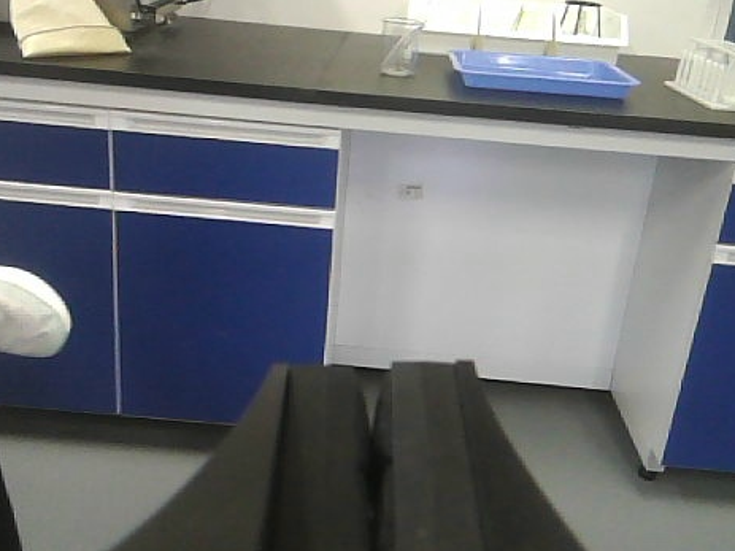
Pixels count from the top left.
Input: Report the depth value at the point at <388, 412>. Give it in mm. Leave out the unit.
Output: 96
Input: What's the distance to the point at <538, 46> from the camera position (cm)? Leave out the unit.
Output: 166.1
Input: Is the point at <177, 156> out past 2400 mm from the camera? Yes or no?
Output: No
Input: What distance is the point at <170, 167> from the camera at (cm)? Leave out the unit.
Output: 134.2
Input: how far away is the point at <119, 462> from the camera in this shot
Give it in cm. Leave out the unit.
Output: 154.3
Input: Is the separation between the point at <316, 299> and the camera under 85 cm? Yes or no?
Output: No
